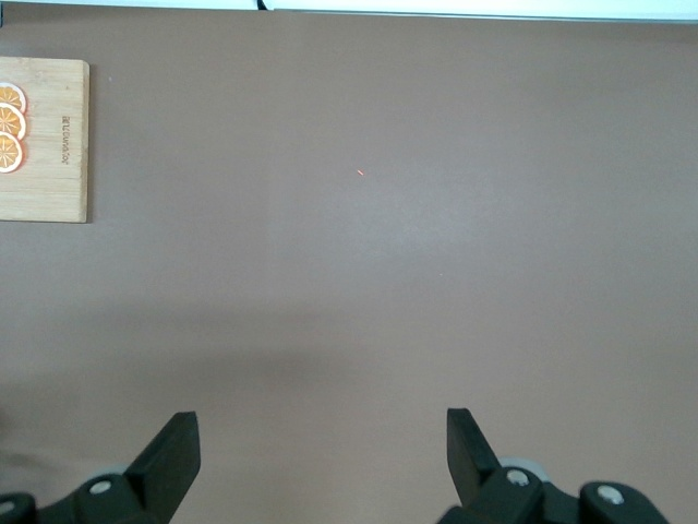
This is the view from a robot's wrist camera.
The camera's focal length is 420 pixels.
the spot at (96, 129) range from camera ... 0.635 m
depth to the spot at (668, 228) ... 0.642 m
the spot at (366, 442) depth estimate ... 0.648 m
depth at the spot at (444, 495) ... 0.650 m
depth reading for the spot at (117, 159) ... 0.637 m
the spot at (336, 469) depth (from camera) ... 0.649 m
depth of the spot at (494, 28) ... 0.634 m
